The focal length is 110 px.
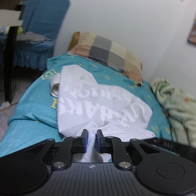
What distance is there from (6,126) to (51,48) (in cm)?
73.7

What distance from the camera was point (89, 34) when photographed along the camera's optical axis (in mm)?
975

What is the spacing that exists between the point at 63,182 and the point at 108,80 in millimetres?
640

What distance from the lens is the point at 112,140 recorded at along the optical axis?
0.10 meters

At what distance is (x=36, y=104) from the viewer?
11.15 inches

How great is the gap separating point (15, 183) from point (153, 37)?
158.4 cm

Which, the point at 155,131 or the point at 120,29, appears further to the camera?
the point at 120,29

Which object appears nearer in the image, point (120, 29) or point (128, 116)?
point (128, 116)

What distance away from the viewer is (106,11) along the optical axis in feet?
3.18

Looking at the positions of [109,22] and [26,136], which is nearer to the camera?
[26,136]

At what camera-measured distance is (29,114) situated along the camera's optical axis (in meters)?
0.24

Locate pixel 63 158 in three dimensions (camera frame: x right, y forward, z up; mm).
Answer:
(-22, 62, -39)

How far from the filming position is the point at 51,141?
86 millimetres

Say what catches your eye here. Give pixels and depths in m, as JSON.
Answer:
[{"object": "checked pillow", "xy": [106, 51], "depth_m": 0.948}, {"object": "pale green blanket", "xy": [185, 108], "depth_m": 0.507}, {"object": "dark table leg", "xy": [10, 63], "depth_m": 0.523}, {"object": "teal bed sheet", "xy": [34, 102], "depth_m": 0.289}, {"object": "white T-shirt", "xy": [99, 102], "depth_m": 0.325}]

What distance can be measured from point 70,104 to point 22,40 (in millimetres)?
770

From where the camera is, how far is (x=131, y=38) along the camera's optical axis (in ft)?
3.81

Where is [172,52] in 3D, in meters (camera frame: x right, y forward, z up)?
(0.960, 1.121, 0.596)

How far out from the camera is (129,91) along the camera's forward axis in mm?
668
